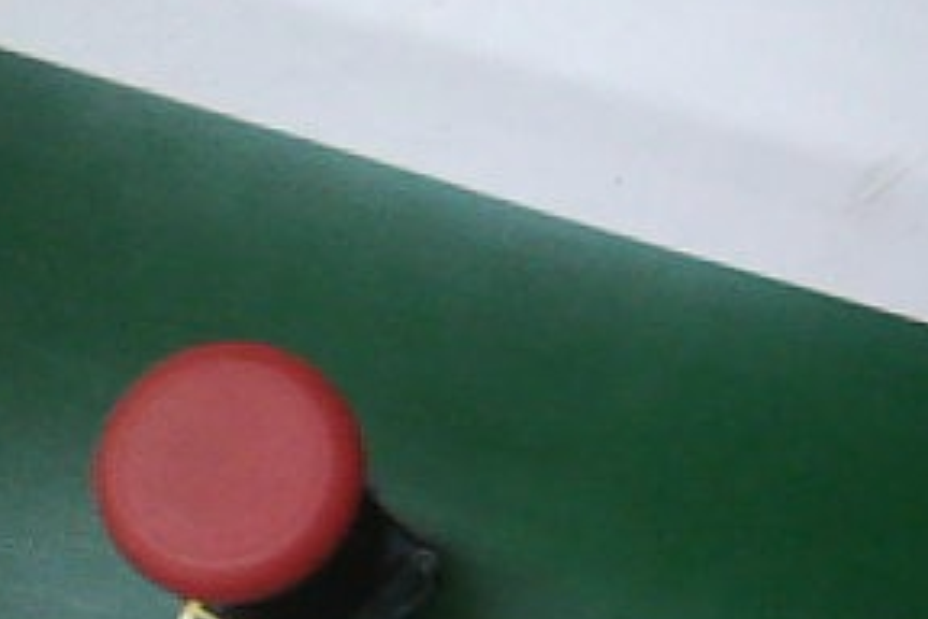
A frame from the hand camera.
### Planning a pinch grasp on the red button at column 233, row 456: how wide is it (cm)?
3.7 centimeters

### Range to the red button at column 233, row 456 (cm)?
22.2 centimeters

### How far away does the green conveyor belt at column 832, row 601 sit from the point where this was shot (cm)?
29.1 centimeters

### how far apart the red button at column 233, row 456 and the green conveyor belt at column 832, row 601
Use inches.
4.7 inches

